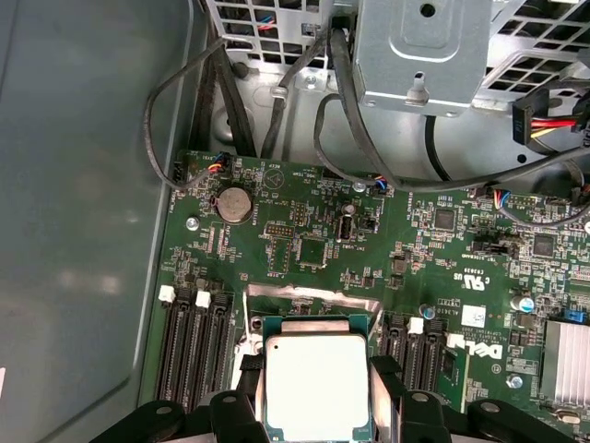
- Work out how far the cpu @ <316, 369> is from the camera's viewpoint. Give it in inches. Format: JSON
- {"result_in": 5.8}
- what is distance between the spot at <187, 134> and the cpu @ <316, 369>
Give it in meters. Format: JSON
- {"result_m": 0.163}
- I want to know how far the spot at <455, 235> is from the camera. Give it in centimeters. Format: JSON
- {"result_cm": 21.2}
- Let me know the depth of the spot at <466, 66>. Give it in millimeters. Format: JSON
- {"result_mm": 135}
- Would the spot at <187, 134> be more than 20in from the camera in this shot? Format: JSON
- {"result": false}
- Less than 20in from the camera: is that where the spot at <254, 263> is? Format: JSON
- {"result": true}
